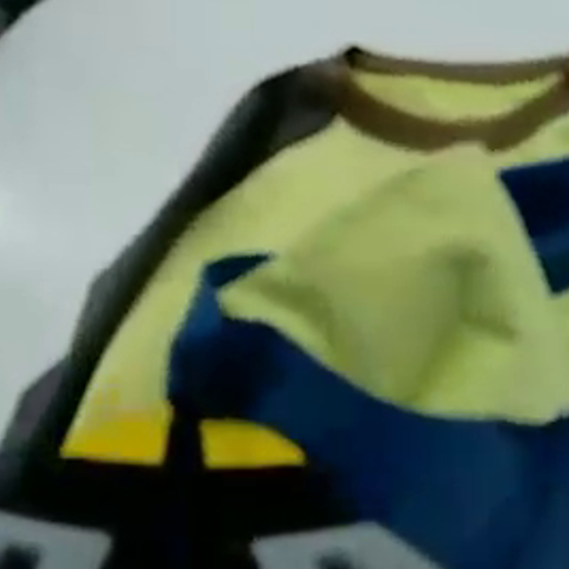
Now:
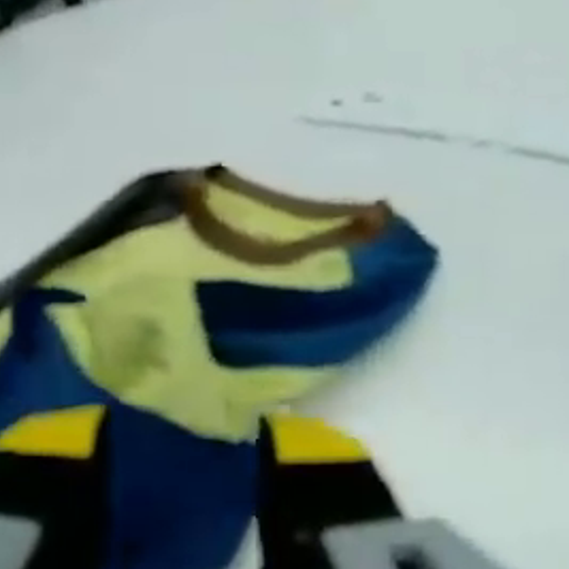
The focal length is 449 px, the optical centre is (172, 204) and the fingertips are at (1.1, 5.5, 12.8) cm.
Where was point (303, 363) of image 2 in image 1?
out of view
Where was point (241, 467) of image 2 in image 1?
out of view
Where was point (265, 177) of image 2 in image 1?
[415, 53]
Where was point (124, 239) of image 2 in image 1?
[266, 170]
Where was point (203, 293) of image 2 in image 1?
[510, 185]
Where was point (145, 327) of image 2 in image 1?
[453, 260]
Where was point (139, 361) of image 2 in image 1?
[452, 328]
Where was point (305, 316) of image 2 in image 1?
out of view
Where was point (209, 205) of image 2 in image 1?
[372, 94]
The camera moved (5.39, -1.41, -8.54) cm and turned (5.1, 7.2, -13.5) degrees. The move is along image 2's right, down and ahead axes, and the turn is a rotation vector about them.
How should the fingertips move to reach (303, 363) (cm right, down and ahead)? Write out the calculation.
In image 1: out of view, so can't triangulate
Depth ~ 17.4 cm
Right of the camera ~ 5.5 cm
Down from the camera ~ 6.6 cm
From the fingertips = (right, down, depth) - fingertips = (5.5, 6.6, 17.4) - (1.1, 5.5, 12.8) = (4.4, 1.1, 4.6) cm
Would closing now pinch that exact spot? no
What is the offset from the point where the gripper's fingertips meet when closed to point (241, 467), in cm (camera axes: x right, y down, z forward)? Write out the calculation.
In image 1: out of view, so can't triangulate
Depth ~ 15.3 cm
Right of the camera ~ 2.7 cm
Down from the camera ~ 10.3 cm
From the fingertips = (right, down, depth) - fingertips = (2.7, 10.3, 15.3) - (1.1, 5.5, 12.8) = (1.6, 4.8, 2.5) cm
Would closing now pinch that exact spot? no
